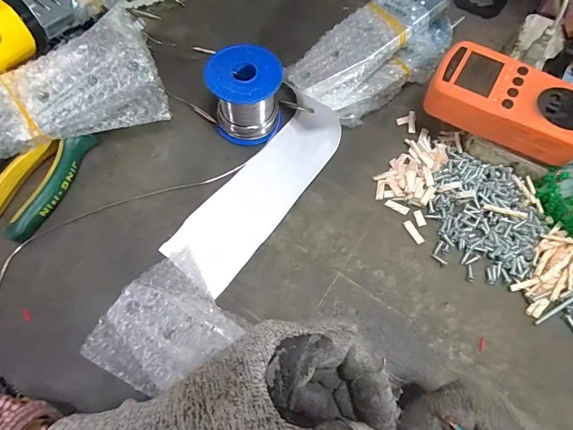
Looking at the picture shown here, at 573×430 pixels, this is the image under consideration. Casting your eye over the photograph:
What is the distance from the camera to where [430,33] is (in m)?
0.353

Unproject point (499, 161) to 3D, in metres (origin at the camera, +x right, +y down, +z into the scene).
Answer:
(0.191, -0.048, 0.316)

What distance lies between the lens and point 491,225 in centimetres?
30.4

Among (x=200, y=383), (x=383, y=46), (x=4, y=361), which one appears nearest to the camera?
(x=200, y=383)

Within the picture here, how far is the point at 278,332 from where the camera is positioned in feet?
0.582

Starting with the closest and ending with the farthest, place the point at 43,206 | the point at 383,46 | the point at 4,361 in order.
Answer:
the point at 4,361
the point at 43,206
the point at 383,46

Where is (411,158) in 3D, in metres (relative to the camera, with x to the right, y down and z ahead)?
(0.116, -0.053, 0.329)

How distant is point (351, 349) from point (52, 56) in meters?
0.316

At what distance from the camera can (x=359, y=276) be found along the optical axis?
0.290m

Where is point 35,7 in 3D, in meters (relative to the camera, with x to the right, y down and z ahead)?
(-0.208, -0.172, 0.298)

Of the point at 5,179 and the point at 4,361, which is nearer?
the point at 4,361

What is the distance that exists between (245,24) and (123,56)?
159mm

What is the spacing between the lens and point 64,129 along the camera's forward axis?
300 mm

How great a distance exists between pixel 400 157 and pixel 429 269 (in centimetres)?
10.6

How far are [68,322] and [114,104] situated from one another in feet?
0.583

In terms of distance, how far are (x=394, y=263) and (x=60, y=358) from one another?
264 millimetres

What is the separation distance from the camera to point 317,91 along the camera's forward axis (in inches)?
12.81

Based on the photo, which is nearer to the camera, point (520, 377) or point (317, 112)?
point (520, 377)

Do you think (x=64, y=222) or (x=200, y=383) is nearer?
(x=200, y=383)

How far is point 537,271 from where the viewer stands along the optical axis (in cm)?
28.5

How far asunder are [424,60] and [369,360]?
0.300m

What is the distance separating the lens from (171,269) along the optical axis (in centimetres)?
27.1

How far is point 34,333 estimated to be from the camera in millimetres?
268
